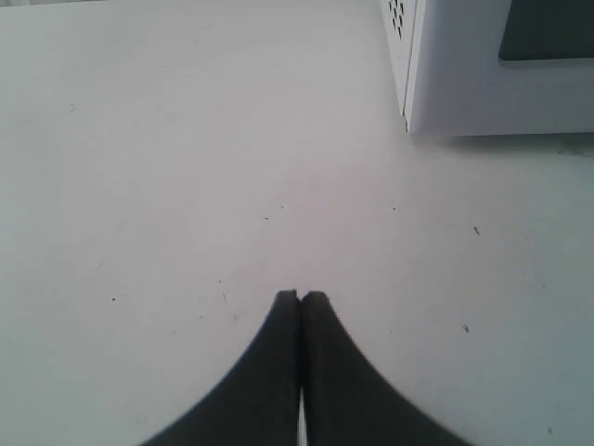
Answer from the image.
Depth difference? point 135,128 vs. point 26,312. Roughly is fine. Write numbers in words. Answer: One hundred forty-four millimetres.
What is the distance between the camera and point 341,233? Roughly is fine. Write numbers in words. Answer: Three hundred ten millimetres.
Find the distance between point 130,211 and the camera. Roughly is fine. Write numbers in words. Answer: Three hundred thirty-nine millimetres.
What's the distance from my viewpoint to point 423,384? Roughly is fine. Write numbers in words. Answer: Two hundred thirty-one millimetres.
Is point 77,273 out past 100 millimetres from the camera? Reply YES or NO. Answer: YES.
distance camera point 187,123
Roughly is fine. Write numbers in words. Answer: Four hundred twenty-four millimetres.
